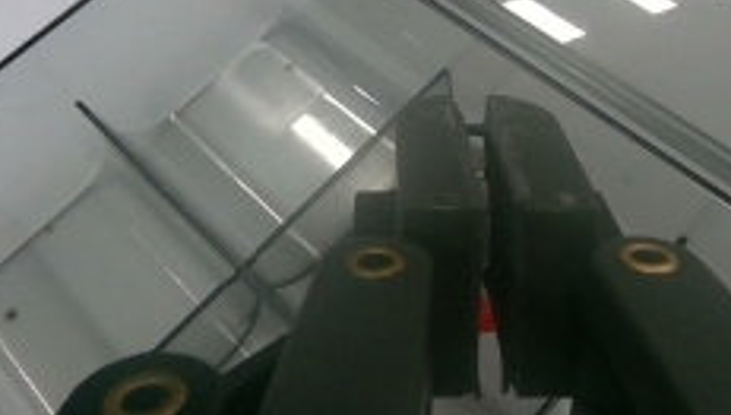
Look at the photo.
Query: Determine whether the surface at [463, 210] is positioned farther from the camera than the surface at [517, 106].
Result: Nope.
Query: Tell me how far into the scene the surface at [20, 14] sits, measured from the camera.
Result: 21cm.
Query: For my depth test, please say which of the surface at [1, 397] and the surface at [612, 337] is the farther object.
Result: The surface at [1, 397].
Query: What depth does the camera see the surface at [520, 308] at?
Result: 8cm.
Query: what is distance of the surface at [631, 321] to the camera
Result: 6cm.
Query: Estimate the distance that separates the surface at [517, 106] and the surface at [463, 210].
Result: 3cm.
